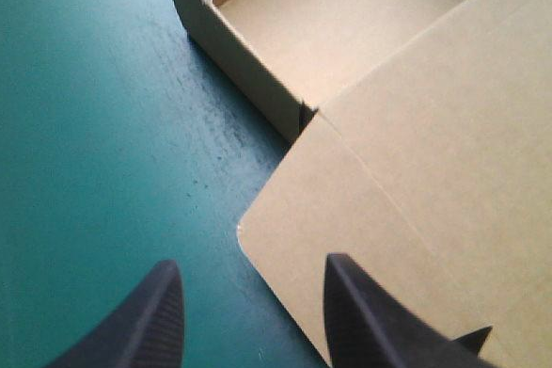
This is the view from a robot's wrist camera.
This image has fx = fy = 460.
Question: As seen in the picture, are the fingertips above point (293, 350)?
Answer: yes

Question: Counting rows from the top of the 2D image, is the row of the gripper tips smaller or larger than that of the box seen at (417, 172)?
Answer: larger

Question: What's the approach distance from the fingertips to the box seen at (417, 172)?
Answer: 133 mm

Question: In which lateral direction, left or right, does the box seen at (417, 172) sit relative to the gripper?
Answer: right

